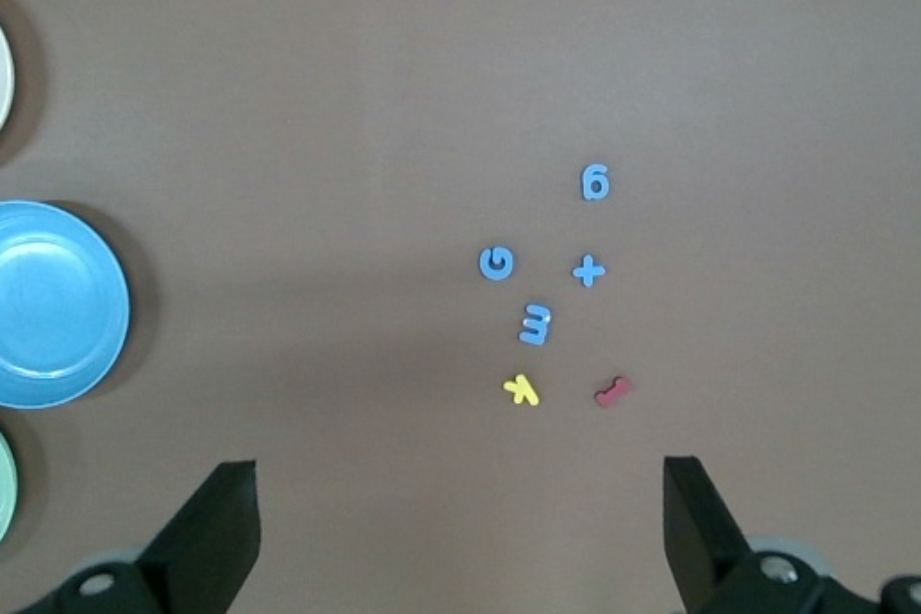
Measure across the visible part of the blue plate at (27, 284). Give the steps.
True size: about 19.5 cm
Edges: (30, 202), (30, 407)
Size in pixels = 407 - 202 = 205 px
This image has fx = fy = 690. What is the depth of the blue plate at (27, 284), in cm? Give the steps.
Distance from the camera = focal length * true size / size in pixels = 690 * 19.5 / 205 = 65.6 cm
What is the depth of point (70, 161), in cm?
65.5
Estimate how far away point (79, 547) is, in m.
0.688
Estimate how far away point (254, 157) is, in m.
0.653
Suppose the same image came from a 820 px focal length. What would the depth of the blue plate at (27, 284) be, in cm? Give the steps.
Distance from the camera = focal length * true size / size in pixels = 820 * 19.5 / 205 = 78.0 cm
